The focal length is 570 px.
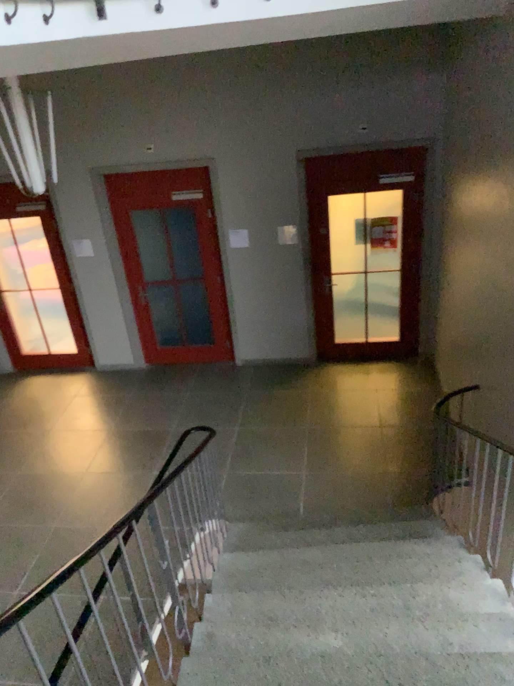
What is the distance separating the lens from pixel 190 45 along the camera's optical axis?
3055mm

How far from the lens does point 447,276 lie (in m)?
4.71

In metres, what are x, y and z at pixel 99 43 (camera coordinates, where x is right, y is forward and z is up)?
(-0.78, 2.86, 1.46)

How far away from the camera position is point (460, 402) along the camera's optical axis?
15.8ft

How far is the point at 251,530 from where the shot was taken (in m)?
4.26

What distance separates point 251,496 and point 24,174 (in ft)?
10.1

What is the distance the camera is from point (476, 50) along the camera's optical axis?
384 cm

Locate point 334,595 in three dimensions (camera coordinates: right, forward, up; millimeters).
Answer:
(429, 3117, -1411)

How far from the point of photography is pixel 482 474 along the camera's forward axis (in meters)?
4.42

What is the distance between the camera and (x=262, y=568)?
353 centimetres

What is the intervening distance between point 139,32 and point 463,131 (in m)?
2.47

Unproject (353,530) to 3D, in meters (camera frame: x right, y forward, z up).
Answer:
(0.71, 4.16, -1.41)

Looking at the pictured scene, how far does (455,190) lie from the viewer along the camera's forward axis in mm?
4402

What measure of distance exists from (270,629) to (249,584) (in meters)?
0.55

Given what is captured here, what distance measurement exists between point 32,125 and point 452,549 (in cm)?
392

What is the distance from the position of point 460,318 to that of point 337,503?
5.99 ft

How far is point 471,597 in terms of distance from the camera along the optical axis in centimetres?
304
